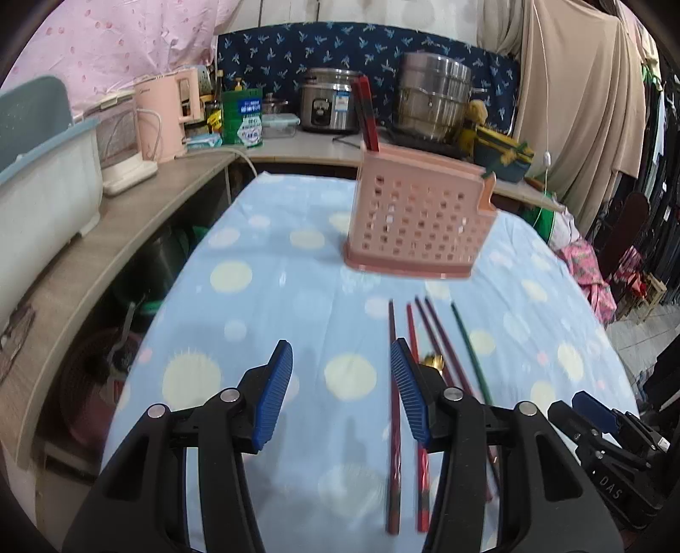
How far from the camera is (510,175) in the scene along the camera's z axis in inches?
28.15

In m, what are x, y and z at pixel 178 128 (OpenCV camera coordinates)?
(-0.423, -0.384, 0.505)

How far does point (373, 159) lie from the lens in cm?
24.0

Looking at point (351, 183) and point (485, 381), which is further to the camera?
point (351, 183)

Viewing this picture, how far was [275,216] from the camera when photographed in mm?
401

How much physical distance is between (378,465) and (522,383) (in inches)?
7.16

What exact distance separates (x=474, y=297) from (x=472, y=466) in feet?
1.001

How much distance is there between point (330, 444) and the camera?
17.3cm

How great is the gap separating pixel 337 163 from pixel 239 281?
471 mm

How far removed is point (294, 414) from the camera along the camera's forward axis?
189 millimetres

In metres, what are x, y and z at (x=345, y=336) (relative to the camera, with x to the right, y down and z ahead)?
(0.005, 0.060, 0.253)

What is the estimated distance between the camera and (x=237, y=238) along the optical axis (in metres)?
0.349

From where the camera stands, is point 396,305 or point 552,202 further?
point 552,202

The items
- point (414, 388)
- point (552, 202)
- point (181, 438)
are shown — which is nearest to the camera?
point (181, 438)

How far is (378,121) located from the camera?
1.091 meters

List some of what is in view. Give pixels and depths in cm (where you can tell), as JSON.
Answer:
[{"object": "pink kettle", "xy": [168, 113], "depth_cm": 45.0}, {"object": "wooden counter", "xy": [127, 238], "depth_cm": 26.8}, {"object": "white bin", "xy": [43, 187]}, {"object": "pink perforated utensil basket", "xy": [419, 221], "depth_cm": 28.2}, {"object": "red chopstick", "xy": [365, 114], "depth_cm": 20.4}]

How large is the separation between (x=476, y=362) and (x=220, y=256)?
0.332 meters

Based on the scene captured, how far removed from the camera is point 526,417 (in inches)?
2.20
